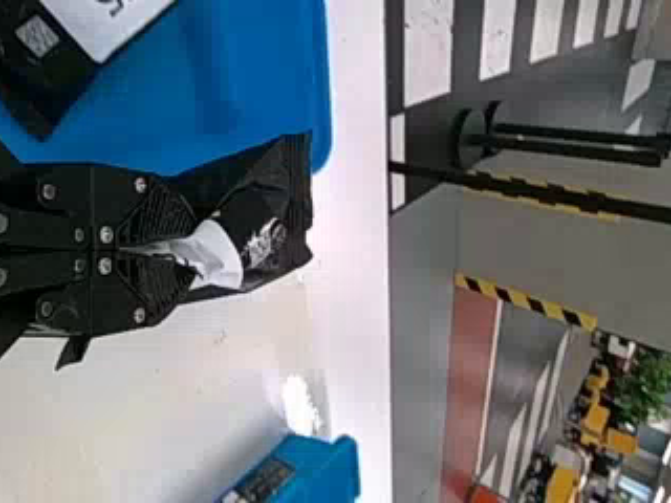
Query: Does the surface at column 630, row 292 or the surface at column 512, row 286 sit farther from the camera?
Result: the surface at column 512, row 286
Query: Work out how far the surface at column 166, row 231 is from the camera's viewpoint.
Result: 0.18 m
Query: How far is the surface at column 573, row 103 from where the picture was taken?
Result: 3.90 m
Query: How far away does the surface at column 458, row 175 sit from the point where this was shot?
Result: 1.67 m
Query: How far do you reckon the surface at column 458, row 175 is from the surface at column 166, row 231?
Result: 1.60 m
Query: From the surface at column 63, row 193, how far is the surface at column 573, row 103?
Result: 4.52 m
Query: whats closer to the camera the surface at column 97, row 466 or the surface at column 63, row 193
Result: the surface at column 63, row 193
